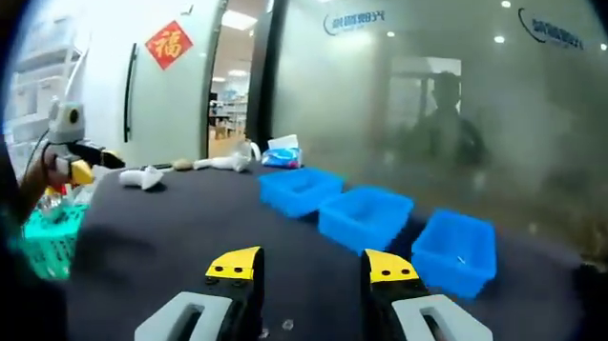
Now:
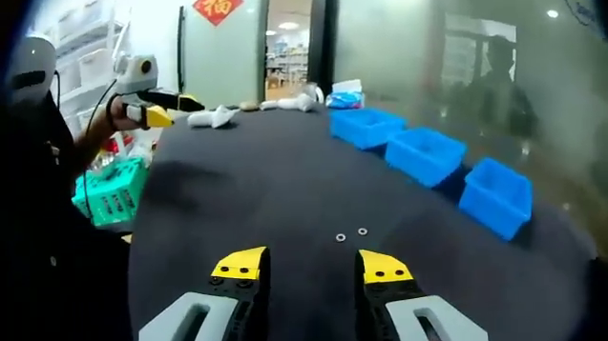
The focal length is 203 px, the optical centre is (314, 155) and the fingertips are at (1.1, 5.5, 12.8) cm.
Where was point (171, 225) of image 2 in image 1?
[101, 293]
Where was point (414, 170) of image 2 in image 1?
[351, 241]
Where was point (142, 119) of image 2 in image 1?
[69, 174]
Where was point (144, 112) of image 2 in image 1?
[70, 167]
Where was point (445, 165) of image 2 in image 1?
[388, 230]
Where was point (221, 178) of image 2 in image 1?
[145, 250]
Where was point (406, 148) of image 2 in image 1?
[341, 218]
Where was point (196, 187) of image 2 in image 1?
[120, 258]
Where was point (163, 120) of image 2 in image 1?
[86, 177]
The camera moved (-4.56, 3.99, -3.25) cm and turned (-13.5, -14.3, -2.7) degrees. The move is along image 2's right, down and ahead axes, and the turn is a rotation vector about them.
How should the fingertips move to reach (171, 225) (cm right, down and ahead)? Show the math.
Match in image 1: (101, 293)
Lens distortion: too large to triangulate
Estimated depth ≈ 18.4 cm
Right of the camera ≈ -16.8 cm
Down from the camera ≈ 8.2 cm
Offset = (right, down, depth) − fingertips = (-16.8, 8.2, 18.4) − (1.1, 5.5, 12.8) = (-17.9, 2.7, 5.6) cm
Between the fingers? no
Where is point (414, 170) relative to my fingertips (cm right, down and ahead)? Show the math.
Match in image 1: (351, 241)
Lens distortion: too large to triangulate
Estimated depth ≈ 30.8 cm
Right of the camera ≈ 16.7 cm
Down from the camera ≈ 2.4 cm
Offset = (right, down, depth) − fingertips = (16.7, 2.4, 30.8) − (1.1, 5.5, 12.8) = (15.6, -3.1, 18.0) cm
Between the fingers? no
